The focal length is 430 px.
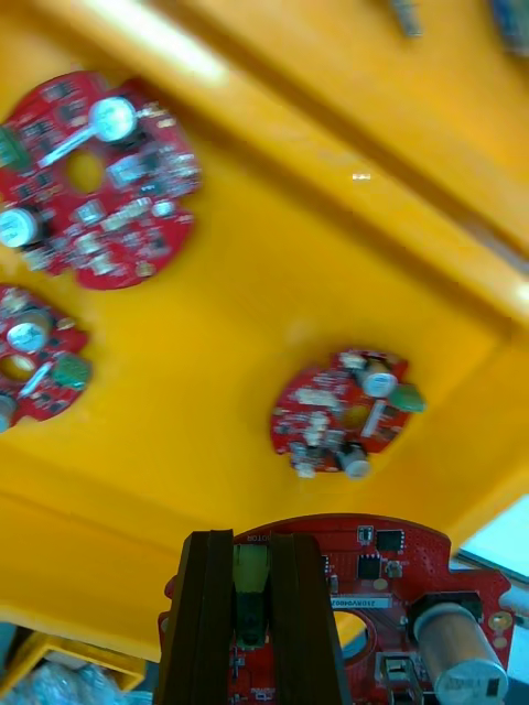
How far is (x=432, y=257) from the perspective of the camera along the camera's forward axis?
0.16 m

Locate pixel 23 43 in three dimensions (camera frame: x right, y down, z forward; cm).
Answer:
(-9.4, -12.2, 17.5)

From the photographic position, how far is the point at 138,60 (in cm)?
12.5

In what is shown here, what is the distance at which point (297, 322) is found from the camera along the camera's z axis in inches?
9.33

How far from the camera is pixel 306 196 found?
206mm

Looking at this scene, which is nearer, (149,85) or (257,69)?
(257,69)

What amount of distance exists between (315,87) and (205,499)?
10.10 inches

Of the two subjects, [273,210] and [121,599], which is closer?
[273,210]

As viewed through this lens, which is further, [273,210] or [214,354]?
[214,354]

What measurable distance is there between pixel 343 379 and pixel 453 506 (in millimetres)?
89

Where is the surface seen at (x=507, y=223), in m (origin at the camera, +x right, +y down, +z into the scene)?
(0.089, -0.042, 0.151)

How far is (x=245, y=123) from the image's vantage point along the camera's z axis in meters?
0.13

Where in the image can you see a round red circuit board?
(380, 574)

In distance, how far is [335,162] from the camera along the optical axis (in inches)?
5.51

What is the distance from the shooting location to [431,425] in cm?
27.0

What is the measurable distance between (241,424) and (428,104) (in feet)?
0.64

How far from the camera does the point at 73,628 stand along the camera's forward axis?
25.7cm

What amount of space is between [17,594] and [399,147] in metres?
0.30
